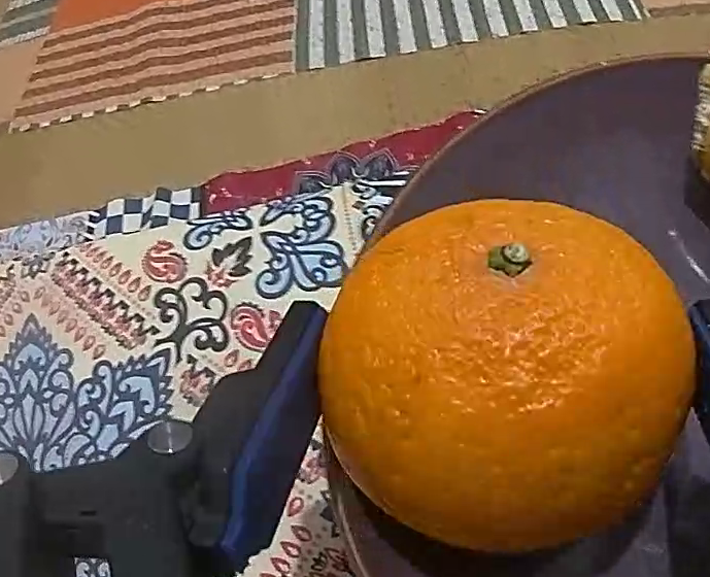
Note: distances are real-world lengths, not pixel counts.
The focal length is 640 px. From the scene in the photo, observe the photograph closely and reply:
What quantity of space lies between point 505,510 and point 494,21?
45.3 cm

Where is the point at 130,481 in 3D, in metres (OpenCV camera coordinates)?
(-0.031, 0.027, 0.079)

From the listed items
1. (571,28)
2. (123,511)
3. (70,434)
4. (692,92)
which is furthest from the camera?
(571,28)

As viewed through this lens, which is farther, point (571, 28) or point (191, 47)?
point (191, 47)

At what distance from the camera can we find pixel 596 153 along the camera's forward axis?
0.516ft

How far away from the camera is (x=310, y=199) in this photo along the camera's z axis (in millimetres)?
199

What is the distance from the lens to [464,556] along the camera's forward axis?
0.411 feet

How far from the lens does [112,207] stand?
1.475 ft

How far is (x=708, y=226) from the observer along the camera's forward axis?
150 mm

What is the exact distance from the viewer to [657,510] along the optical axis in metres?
0.126

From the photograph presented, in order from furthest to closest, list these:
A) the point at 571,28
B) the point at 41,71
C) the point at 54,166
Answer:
1. the point at 41,71
2. the point at 54,166
3. the point at 571,28

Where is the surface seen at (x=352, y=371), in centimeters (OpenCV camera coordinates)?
(-0.1, 1.3, 9.7)

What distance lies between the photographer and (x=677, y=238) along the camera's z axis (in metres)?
0.151

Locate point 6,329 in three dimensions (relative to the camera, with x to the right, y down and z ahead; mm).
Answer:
(-122, 20, 197)

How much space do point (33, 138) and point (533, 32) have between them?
1.440 ft

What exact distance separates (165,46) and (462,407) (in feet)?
1.707

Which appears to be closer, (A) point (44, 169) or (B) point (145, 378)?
(B) point (145, 378)

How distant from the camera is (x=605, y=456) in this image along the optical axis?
0.276 feet

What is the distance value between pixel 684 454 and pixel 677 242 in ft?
0.188

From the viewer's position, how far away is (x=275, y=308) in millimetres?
180

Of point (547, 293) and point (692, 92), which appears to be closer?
point (547, 293)

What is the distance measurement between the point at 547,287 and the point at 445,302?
0.015 metres
